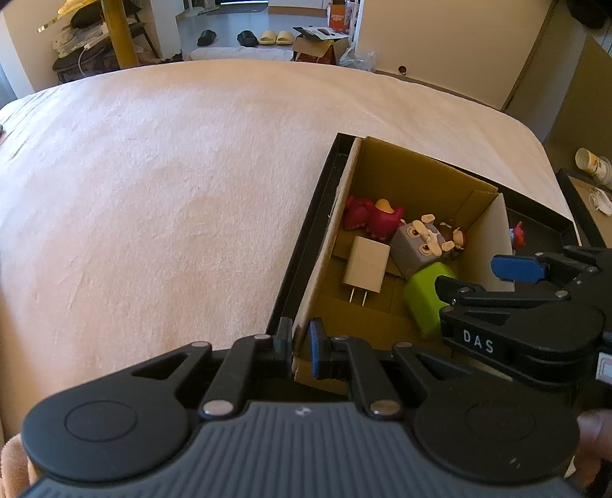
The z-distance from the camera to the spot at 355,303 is 10 inches.
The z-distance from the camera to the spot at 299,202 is 12 inches.
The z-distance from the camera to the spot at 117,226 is 11 inches.
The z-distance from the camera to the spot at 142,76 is 18 inches.
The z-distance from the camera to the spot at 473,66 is 40 inches.
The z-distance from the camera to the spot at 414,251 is 9 inches.
